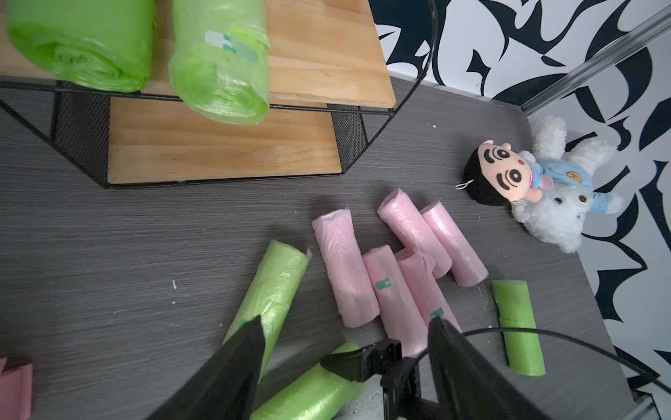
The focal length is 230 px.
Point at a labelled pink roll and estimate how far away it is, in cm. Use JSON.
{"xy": [332, 226], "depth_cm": 30.5}
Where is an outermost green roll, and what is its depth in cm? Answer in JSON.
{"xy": [217, 67], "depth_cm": 13.8}
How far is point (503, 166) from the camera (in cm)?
42.8
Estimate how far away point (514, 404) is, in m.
0.052
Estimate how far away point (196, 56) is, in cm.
13.0
